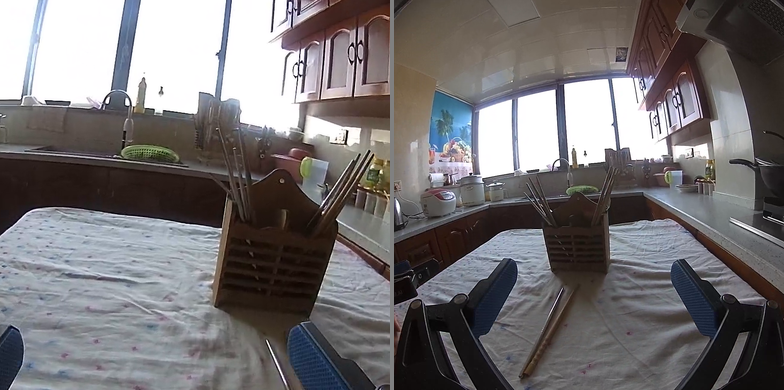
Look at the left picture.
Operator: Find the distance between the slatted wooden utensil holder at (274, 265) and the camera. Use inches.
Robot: 16.7 in
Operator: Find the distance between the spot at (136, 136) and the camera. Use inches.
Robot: 79.8 in
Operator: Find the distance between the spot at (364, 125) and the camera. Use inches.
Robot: 65.7 in
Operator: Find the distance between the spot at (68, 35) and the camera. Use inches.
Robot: 76.5 in
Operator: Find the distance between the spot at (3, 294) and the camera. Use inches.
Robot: 13.6 in
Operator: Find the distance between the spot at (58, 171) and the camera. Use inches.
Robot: 57.7 in
